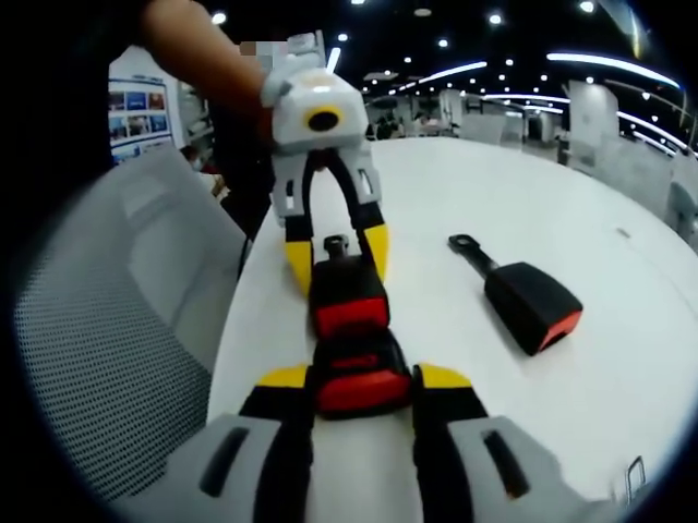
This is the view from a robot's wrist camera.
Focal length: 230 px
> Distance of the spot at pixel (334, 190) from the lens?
0.454 m or so.
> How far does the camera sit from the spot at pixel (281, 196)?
The depth is 0.180 m.
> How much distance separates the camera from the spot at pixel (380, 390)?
0.097 m from the camera.
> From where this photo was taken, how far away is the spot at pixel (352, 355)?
That's 0.112 m.
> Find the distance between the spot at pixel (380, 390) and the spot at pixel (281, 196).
Approximately 0.162 m.
